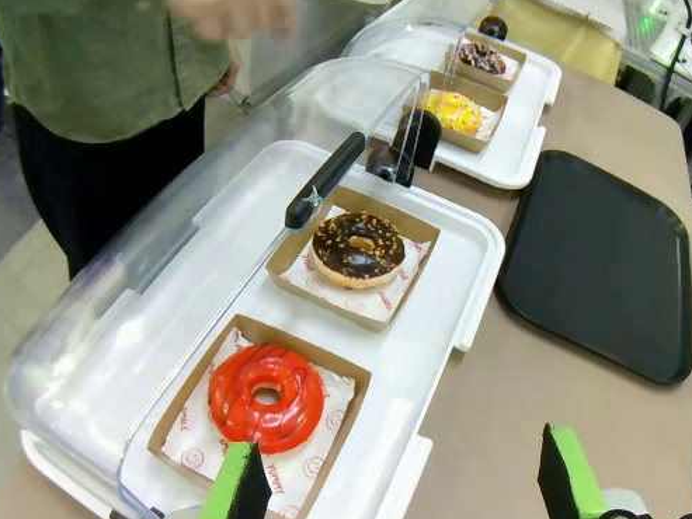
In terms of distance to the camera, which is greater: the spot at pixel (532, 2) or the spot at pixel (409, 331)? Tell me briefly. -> I think the spot at pixel (532, 2).
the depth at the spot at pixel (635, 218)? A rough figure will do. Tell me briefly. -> It's about 66 cm away.
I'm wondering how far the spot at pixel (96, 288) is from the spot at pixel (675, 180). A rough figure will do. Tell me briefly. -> Best guess: 87 cm.
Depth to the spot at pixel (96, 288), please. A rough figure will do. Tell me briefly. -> Estimated at 41 cm.
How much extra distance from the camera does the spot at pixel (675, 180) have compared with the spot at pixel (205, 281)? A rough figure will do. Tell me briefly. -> By about 26 cm.
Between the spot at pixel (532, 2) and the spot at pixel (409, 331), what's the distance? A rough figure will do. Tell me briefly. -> Looks like 145 cm.
